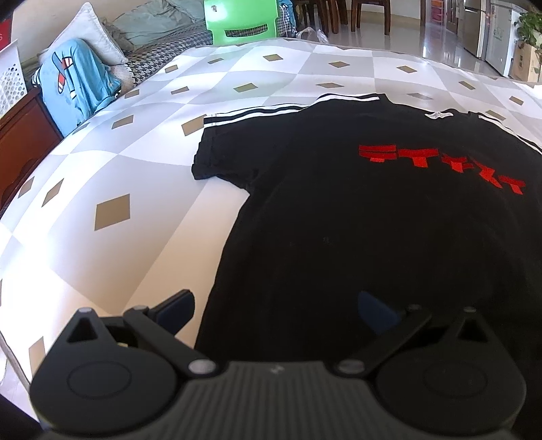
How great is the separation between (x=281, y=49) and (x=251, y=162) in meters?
0.549

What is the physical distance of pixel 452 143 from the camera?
0.742ft

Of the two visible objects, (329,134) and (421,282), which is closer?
(421,282)

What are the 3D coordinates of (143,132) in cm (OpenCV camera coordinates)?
(-21.4, -16.3, 34.1)

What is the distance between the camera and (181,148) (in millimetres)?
304

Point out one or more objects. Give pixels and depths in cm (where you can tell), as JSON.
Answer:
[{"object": "brown cabinet", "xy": [24, 135]}, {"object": "green plastic stool", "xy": [242, 17]}, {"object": "black T-shirt", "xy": [356, 210], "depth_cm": 19.4}, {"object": "blue garment", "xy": [78, 81]}, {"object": "checkered tablecloth", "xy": [112, 176], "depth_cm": 26.8}]

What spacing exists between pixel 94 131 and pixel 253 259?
17.24 inches

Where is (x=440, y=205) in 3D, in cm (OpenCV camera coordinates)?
(14.0, -2.4, 18.2)

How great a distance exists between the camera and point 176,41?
2.218 feet

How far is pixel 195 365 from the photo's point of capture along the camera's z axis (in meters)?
0.061

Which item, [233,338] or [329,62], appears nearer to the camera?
[233,338]

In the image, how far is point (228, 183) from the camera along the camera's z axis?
25.0 cm

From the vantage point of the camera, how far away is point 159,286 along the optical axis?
180 mm

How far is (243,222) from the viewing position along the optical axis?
0.661ft

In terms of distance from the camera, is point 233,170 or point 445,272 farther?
point 233,170

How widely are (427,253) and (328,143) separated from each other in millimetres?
155

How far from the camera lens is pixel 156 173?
27.1 centimetres

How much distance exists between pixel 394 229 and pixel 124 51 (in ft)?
4.107
